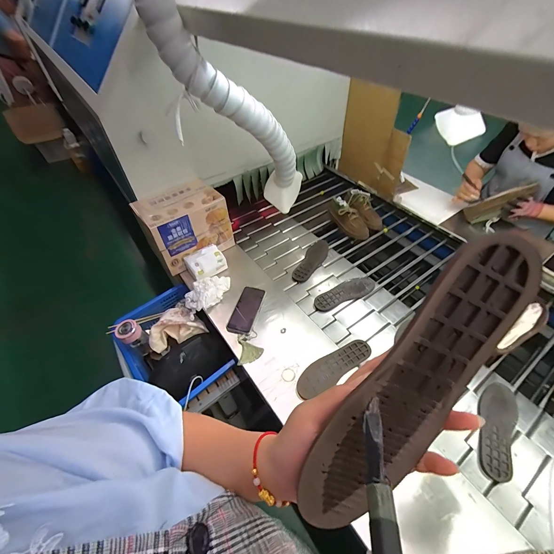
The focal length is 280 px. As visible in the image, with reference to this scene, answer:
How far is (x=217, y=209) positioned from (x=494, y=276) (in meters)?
0.88

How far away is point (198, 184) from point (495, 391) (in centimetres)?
112.1

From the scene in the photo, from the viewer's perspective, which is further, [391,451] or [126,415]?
[126,415]

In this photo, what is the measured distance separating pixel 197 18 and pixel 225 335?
0.73 meters

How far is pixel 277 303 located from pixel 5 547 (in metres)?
0.79

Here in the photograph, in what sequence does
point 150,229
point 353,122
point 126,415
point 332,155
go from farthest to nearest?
point 332,155
point 353,122
point 150,229
point 126,415

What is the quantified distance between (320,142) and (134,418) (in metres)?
1.36

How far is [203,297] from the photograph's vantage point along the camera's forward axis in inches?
34.55

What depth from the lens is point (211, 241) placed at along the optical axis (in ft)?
3.32

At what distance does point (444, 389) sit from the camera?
193 mm

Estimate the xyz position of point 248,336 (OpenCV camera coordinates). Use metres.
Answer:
(-0.086, 0.179, 0.821)

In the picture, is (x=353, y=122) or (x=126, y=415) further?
(x=353, y=122)

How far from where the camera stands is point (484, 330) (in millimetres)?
182

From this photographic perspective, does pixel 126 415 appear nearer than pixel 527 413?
Yes

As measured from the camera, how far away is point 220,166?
1.30 m

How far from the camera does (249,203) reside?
4.261 feet

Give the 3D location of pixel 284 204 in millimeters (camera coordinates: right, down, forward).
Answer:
(31, -288, 1099)

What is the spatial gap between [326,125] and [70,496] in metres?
1.40

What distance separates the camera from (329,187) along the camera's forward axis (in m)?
1.49

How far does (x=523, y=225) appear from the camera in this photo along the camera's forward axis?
122.6cm

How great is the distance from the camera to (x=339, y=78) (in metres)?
1.05

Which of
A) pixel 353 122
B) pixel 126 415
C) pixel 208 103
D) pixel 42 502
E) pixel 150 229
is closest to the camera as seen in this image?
pixel 42 502

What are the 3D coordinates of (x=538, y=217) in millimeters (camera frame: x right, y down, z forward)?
(1094, -251, 1150)
